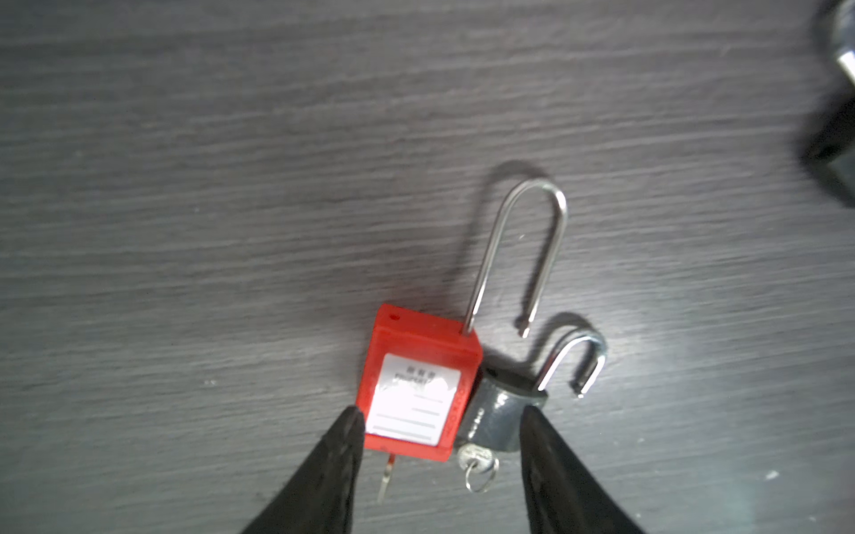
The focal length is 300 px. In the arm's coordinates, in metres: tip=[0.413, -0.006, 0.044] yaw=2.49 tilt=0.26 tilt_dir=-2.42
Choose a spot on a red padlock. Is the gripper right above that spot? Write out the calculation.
Red padlock: pixel (425, 353)
Going straight down, the gripper lands at: (434, 402)
Error right in the picture ≈ -0.003 m
Error up in the picture ≈ 0.018 m
Picture right, in the arm's axes = (cos(yaw), sin(yaw)) = (cos(2.49), sin(2.49)) = (-0.795, 0.606)
Picture up, in the arm's axes = (-sin(yaw), cos(yaw)) = (-0.606, -0.795)
Move = error right × picture right + error up × picture up = -0.003 × (-0.795, 0.606) + 0.018 × (-0.606, -0.795) = (-0.009, -0.016) m
Goal = tip + move = (0.413, -0.006) + (-0.009, -0.016) = (0.404, -0.022) m
Distance to move = √((-0.009)² + (-0.016)²) = 0.018 m
Lined up (within 0.02 m)? 0.018 < 0.02, so yes
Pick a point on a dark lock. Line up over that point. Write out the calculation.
Dark lock: pixel (506, 392)
Going straight down, the gripper lands at: (434, 402)
Error right in the picture ≈ 0.028 m
Error up in the picture ≈ -0.004 m
Picture right, in the arm's axes = (cos(yaw), sin(yaw)) = (cos(2.49), sin(2.49)) = (-0.795, 0.606)
Picture up, in the arm's axes = (-sin(yaw), cos(yaw)) = (-0.606, -0.795)
Move = error right × picture right + error up × picture up = 0.028 × (-0.795, 0.606) + (-0.004) × (-0.606, -0.795) = (-0.020, 0.020) m
Goal = tip + move = (0.413, -0.006) + (-0.020, 0.020) = (0.393, 0.014) m
Distance to move = √((-0.020)² + 0.020²) = 0.028 m
Lined up already (within 0.02 m)? 0.028 ≥ 0.02, so no
